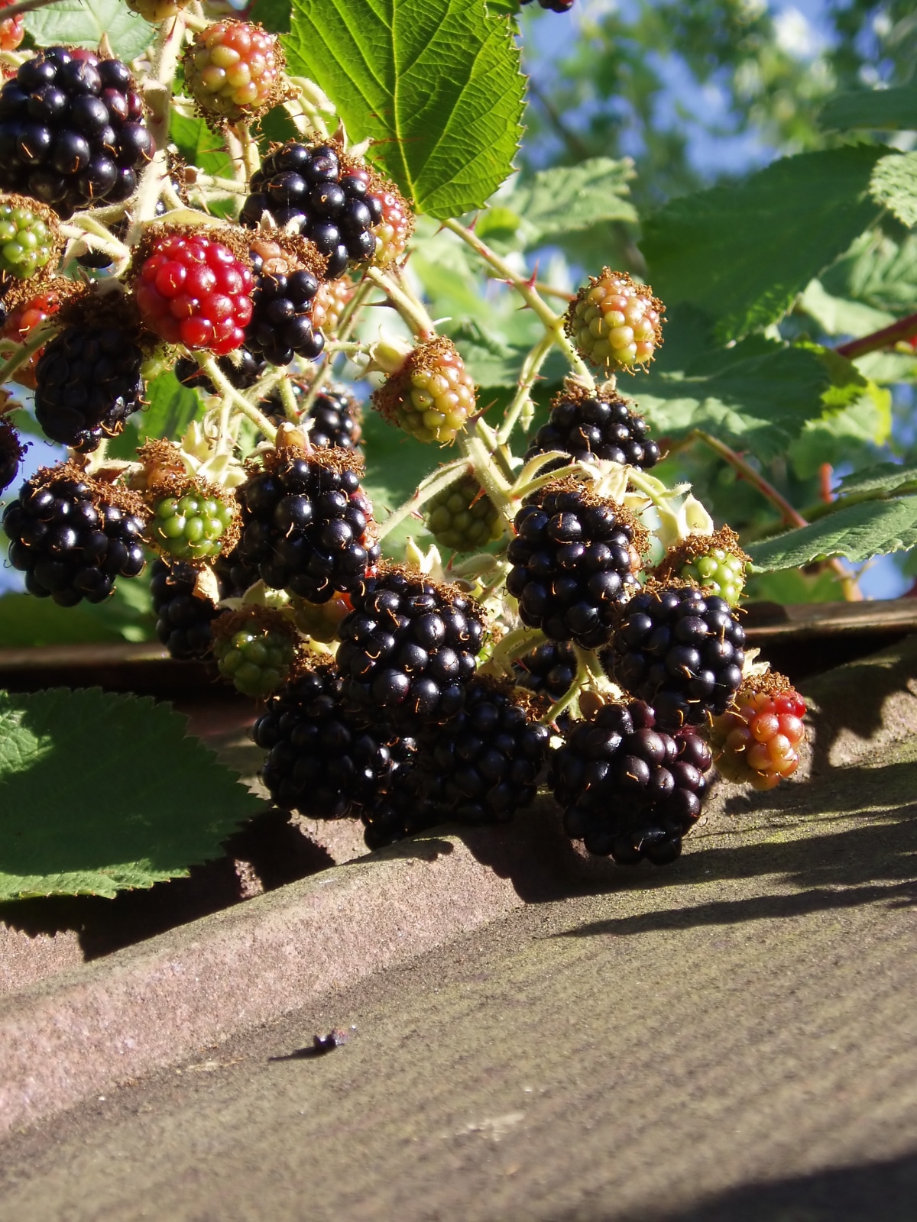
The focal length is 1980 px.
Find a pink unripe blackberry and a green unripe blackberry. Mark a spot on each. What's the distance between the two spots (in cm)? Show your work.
Pink unripe blackberry: at (615, 321), depth ≈ 28.9 cm
Green unripe blackberry: at (191, 525), depth ≈ 26.1 cm
Difference in the image plane ≈ 6.6 cm
Depth difference = 28.9 - 26.1 = 2.8 cm
Total distance = √(difference in the image plane² + depth difference²) = √(6.6² + 2.8²) = 7.2 cm
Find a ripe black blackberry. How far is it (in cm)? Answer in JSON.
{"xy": [574, 562], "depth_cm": 25.5}
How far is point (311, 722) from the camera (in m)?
0.276
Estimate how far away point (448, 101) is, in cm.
30.6
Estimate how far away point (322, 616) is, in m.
0.278
